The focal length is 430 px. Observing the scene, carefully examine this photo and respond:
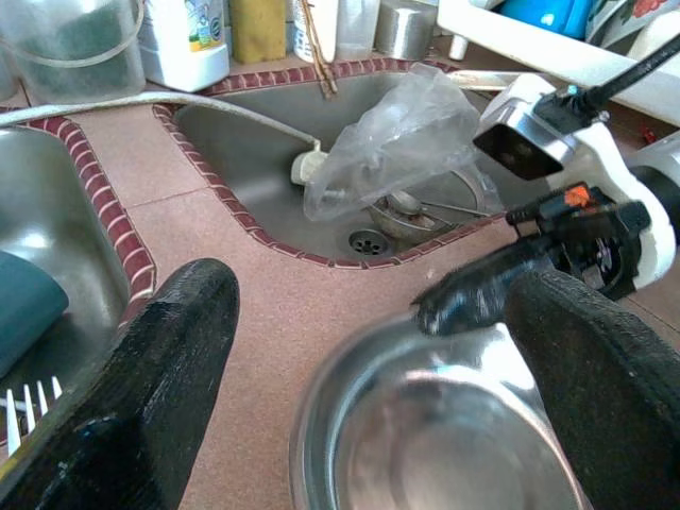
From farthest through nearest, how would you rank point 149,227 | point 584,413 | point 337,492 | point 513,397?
point 149,227, point 513,397, point 337,492, point 584,413

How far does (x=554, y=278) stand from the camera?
9.2 cm

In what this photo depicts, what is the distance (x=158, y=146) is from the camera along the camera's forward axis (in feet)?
1.187

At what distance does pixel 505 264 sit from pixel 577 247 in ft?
0.112

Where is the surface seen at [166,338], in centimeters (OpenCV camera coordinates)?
(-2.9, 1.4, 6.9)

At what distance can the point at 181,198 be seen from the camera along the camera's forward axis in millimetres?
310

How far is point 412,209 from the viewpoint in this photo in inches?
22.41

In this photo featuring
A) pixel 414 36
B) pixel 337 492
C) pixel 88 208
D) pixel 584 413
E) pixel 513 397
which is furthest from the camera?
pixel 414 36

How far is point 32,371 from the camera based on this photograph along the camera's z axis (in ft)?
1.147

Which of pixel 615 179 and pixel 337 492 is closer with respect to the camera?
pixel 337 492

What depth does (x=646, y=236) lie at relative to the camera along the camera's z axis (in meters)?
0.192

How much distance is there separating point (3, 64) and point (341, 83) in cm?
35.8

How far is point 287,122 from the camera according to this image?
1.808 ft

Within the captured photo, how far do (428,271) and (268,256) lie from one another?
0.336 feet

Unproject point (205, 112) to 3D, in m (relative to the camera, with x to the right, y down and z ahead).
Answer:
(-0.149, -0.149, 0.460)

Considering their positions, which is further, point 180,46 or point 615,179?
point 180,46

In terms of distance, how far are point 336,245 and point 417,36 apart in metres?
0.323

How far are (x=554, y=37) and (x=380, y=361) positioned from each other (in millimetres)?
467

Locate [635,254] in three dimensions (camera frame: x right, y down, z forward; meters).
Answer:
(0.131, 0.001, 0.193)

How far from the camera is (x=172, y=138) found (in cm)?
37.3

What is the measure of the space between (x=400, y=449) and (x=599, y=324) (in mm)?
134

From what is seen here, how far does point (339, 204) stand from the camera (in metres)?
0.527

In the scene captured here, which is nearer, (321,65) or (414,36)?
(321,65)
